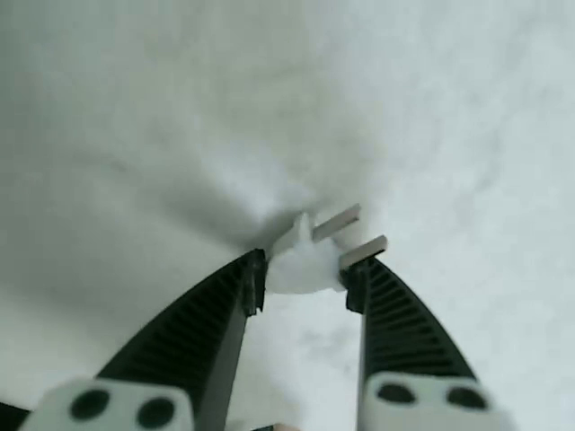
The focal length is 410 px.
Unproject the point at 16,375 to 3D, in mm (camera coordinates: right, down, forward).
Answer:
(-111, 70, 170)

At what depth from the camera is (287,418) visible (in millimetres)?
182

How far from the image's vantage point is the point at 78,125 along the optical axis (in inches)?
4.19

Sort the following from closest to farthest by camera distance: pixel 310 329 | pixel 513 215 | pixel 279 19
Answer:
pixel 279 19 → pixel 513 215 → pixel 310 329

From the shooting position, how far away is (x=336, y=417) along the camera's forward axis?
0.18 metres

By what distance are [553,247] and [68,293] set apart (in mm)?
157

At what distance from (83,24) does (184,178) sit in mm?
43

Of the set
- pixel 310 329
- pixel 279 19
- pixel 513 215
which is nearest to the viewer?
pixel 279 19

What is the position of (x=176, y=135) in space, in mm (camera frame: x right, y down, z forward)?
(-28, -19, 107)

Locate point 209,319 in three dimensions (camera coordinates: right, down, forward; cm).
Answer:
(-1.8, 2.7, 10.2)

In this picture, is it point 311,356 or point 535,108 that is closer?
point 535,108

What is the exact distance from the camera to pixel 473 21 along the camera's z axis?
89mm

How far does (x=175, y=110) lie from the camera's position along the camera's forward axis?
0.339 ft

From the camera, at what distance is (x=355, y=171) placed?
11.1 centimetres

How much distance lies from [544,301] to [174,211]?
0.12m

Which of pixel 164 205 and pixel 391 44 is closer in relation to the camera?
pixel 391 44

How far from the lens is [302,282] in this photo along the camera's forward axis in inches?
4.90

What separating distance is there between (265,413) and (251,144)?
5.10 inches

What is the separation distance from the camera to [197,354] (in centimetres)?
9.1

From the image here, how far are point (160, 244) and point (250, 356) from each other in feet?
0.20

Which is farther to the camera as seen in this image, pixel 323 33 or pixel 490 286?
pixel 490 286

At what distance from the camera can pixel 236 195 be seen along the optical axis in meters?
0.12

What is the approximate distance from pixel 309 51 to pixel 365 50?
0.50 inches
